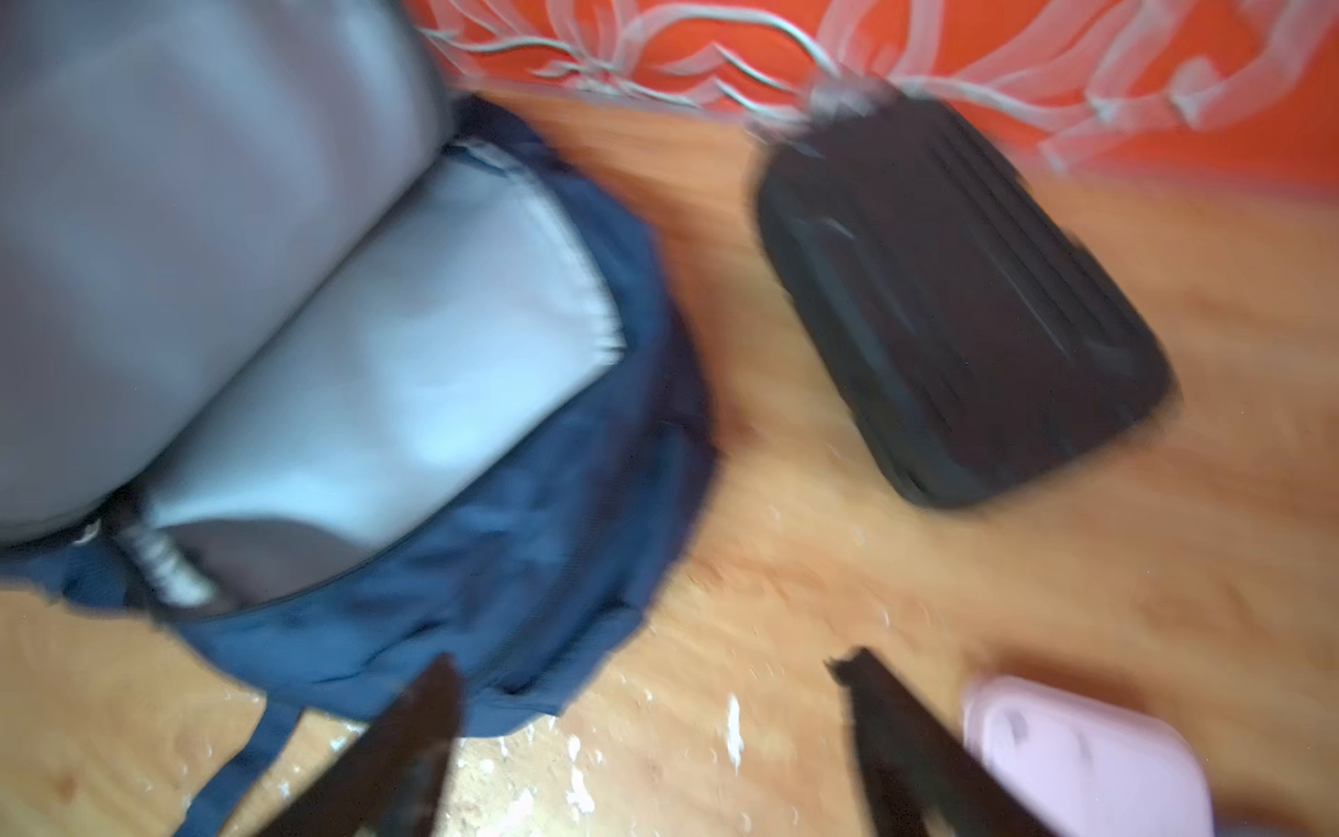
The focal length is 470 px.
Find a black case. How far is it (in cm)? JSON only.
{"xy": [992, 356], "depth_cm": 24.4}
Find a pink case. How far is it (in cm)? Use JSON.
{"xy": [1104, 771], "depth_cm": 21.8}
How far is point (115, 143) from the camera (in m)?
0.185
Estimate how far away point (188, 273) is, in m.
0.210
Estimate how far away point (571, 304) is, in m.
0.253
